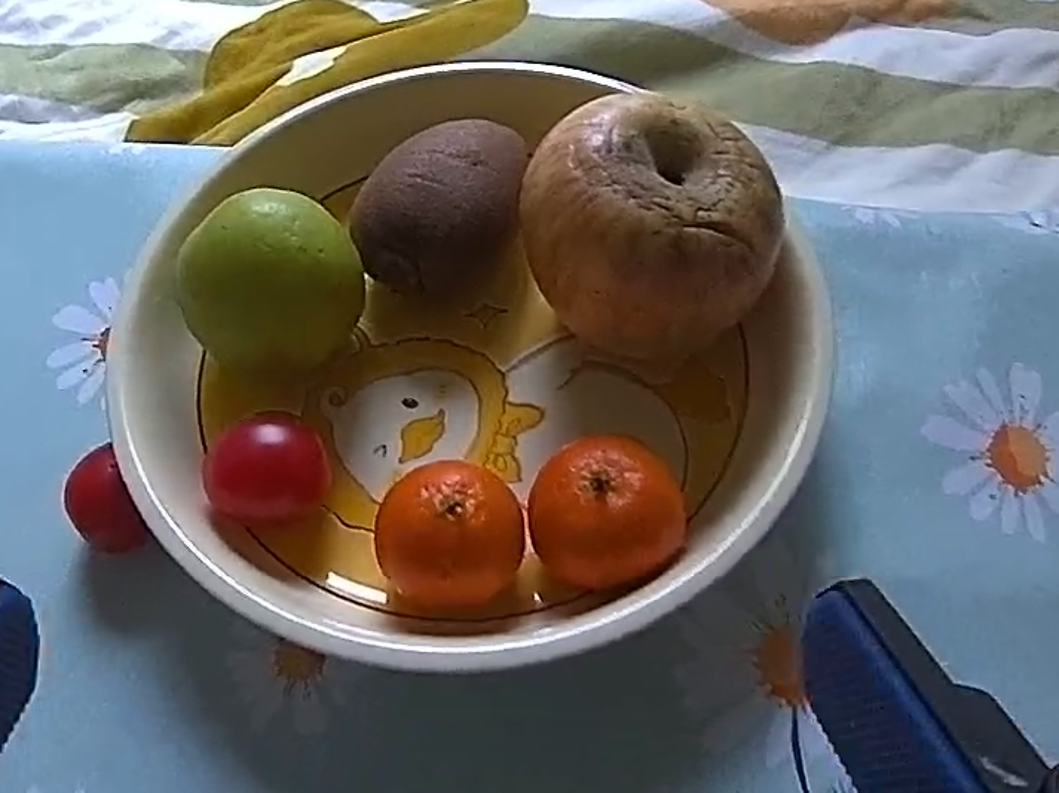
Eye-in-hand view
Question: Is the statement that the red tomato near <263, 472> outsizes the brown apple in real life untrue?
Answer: Yes

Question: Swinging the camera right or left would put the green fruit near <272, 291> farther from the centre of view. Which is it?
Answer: Right

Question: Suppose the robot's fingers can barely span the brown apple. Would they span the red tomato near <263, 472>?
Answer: Yes

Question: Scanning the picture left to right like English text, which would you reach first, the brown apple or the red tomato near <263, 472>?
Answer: The red tomato

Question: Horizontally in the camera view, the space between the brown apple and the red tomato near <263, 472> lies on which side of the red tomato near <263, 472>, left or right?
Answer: Right

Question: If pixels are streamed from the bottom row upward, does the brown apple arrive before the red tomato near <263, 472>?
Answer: No

